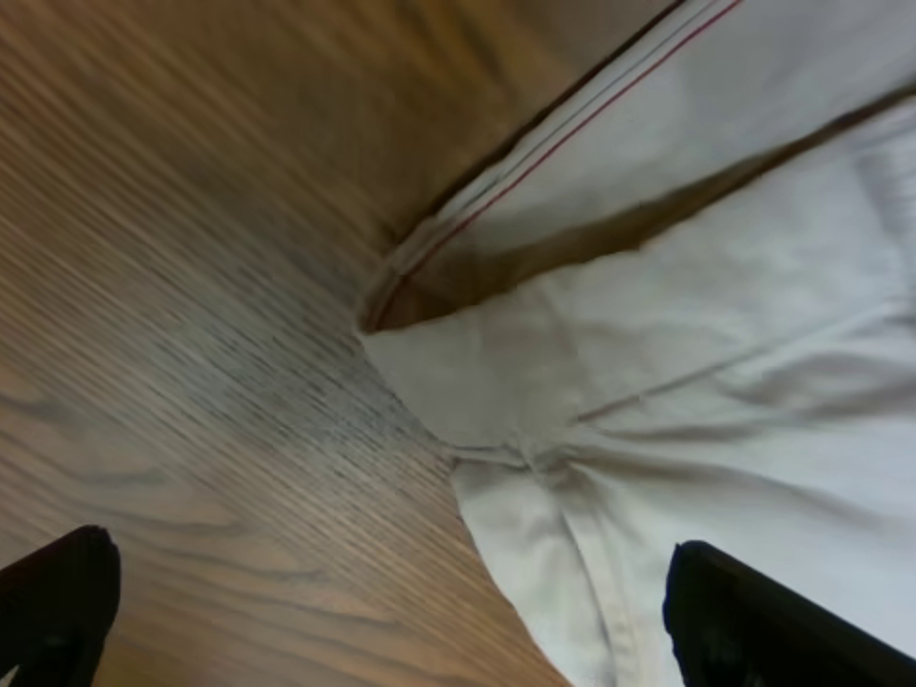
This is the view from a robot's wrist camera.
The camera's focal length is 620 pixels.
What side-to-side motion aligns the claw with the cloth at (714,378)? Close to 8.5 cm right.
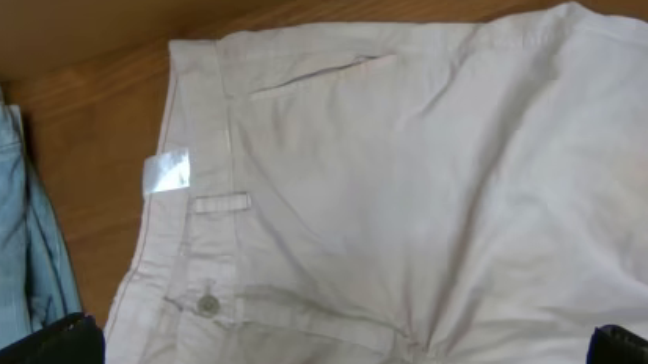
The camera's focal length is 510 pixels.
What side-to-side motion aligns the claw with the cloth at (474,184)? Close to 10.8 cm right.
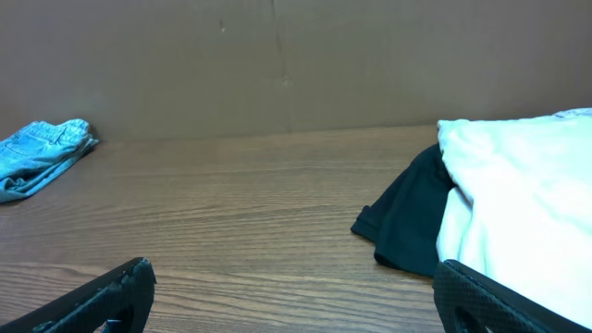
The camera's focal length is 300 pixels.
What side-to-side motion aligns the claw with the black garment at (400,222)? Close to 11.8 cm right.
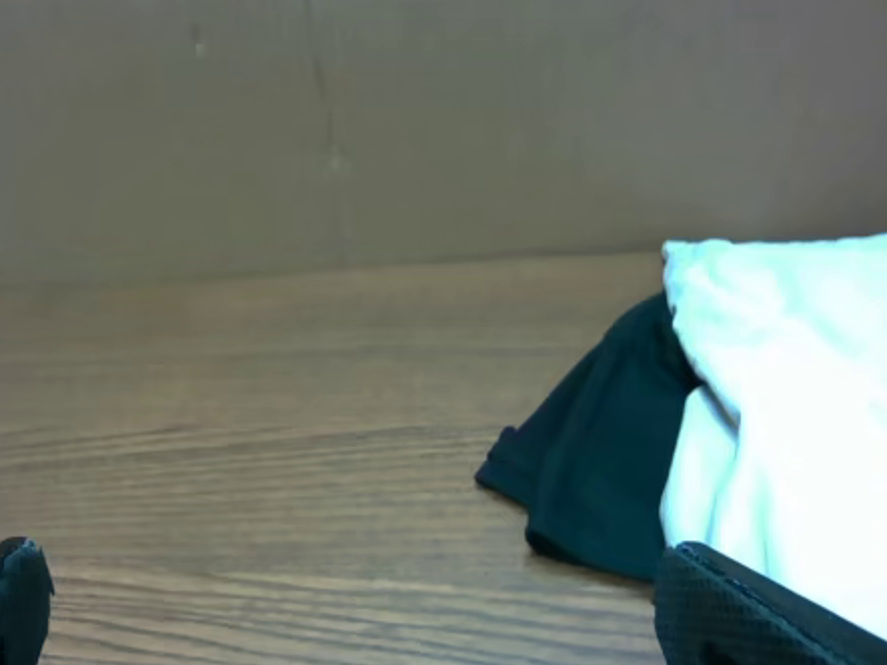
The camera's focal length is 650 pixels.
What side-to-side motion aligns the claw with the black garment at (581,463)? Close to 11.8 cm right.
